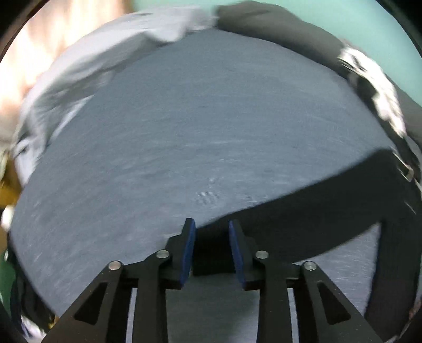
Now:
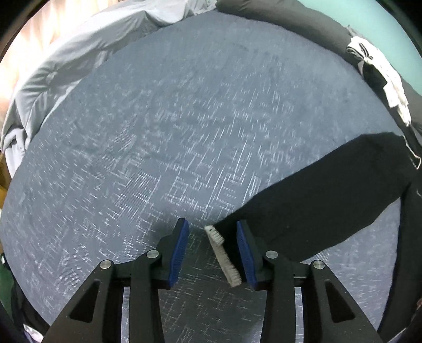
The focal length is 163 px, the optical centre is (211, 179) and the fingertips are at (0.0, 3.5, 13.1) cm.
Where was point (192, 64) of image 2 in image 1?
[191, 84]
